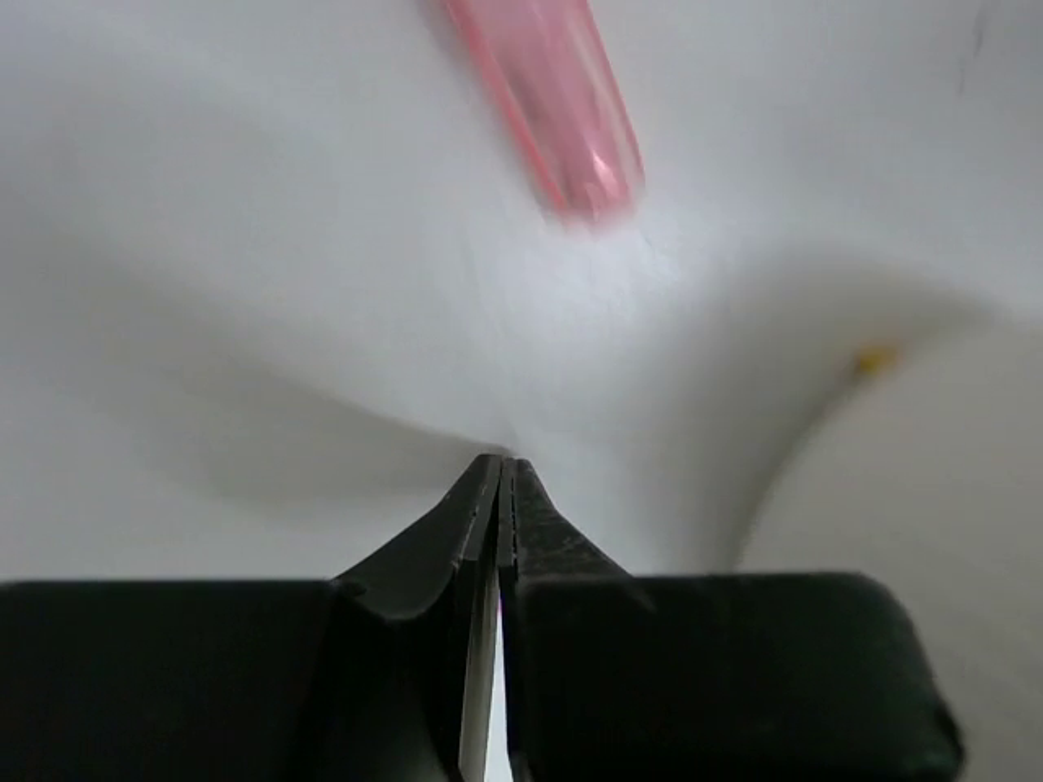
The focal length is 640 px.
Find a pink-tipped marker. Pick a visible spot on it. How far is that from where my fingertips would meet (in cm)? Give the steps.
Where the fingertips would meet: pixel (501, 469), depth ≈ 14.9 cm
Pink-tipped marker: pixel (538, 49), depth ≈ 13.6 cm
Forward = object depth - fingertip depth = 13.6 - 14.9 = -1.3 cm
Right of the fingertips ≈ 0.8 cm
Down from the fingertips ≈ -9.1 cm
Total distance = √(forward² + right² + down²) = √((-1.3)² + 0.8² + (-9.1)²) = 9.2 cm
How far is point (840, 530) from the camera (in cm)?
17.3
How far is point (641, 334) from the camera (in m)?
0.157
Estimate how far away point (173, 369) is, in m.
0.137
